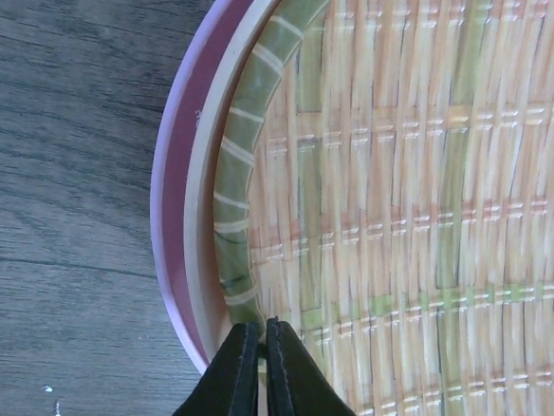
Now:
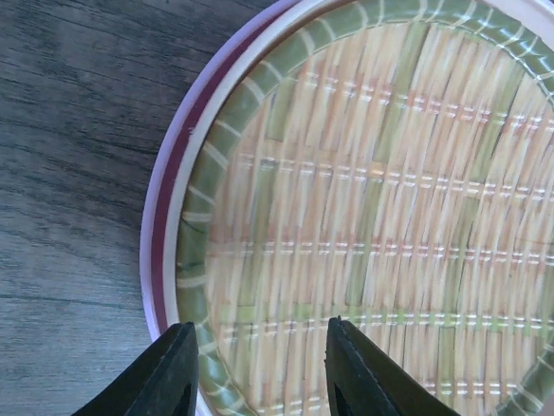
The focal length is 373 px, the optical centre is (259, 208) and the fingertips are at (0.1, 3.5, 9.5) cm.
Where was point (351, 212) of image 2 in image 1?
[429, 177]
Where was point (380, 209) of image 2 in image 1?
[470, 165]
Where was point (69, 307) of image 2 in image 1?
[107, 276]
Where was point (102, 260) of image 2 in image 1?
[137, 230]
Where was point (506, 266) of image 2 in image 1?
out of view
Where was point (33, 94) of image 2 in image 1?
[54, 56]
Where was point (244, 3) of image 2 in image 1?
out of view
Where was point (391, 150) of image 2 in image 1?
[476, 85]
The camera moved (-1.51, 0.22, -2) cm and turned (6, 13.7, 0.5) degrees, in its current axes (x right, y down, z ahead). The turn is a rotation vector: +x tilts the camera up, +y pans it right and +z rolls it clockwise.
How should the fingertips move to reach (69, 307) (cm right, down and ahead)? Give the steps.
Match in image 1: (107, 276)
Lens distortion: small
Corrected for the turn = (107, 276) rotated by (-6, -13.7, -0.5) degrees = (-16, 333)
Shift in x = -16 - 69 = -85 px
Pixels from centre = -16 - 259 = -275 px
Depth = (focal length * move right - pixels from centre * move ahead) / shift = (373 * (-1.51) - (-275) * (-2)) / (-85) = (-563.23 - 550) / (-85) = -1113.23 / (-85) = 13.1 cm
Right of the camera = (x - centre x) * depth / focal length = (69 - 259) * 13.1 / 373 = -6.7 cm
Down from the camera = (y - centre y) * depth / focal length = (307 - 208) * 13.1 / 373 = 3.5 cm
From the fingertips = (right, down, depth) - fingertips = (-6.7, 3.5, 13.1) - (0.1, 3.5, 9.5) = (-6.8, 0.0, 3.6) cm
Between the fingers? no
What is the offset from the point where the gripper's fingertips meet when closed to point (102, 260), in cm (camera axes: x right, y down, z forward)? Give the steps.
Match in image 1: (137, 230)
Lens distortion: small
Corrected for the turn = (137, 230) rotated by (-6, -13.7, -0.5) degrees = (26, 276)
Shift in x = 26 - 102 = -76 px
Pixels from centre = 26 - 259 = -233 px
Depth = (focal length * move right - pixels from centre * move ahead) / shift = (373 * (-1.51) - (-233) * (-2)) / (-76) = (-563.23 - 466) / (-76) = -1029.23 / (-76) = 13.5 cm
Right of the camera = (x - centre x) * depth / focal length = (102 - 259) * 13.5 / 373 = -5.7 cm
Down from the camera = (y - centre y) * depth / focal length = (260 - 208) * 13.5 / 373 = 1.9 cm
From the fingertips = (right, down, depth) - fingertips = (-5.7, 1.9, 13.5) - (0.1, 3.5, 9.5) = (-5.8, -1.6, 4.0) cm
Between the fingers? no
